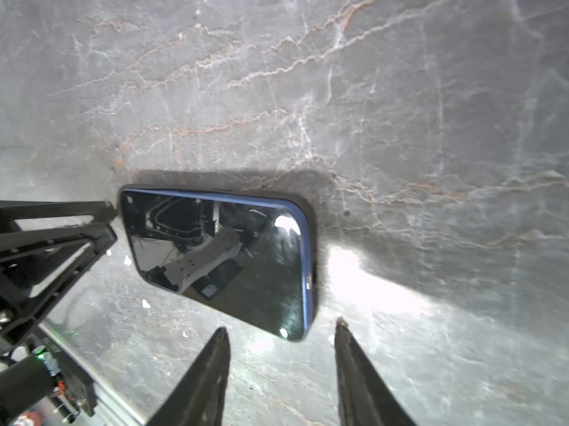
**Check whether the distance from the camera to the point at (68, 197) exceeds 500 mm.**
no

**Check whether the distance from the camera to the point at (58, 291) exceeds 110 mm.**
yes

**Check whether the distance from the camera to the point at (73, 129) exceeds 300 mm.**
no

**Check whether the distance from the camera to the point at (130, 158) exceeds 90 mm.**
yes

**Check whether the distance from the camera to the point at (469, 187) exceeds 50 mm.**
yes

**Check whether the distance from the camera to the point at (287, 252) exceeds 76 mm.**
yes

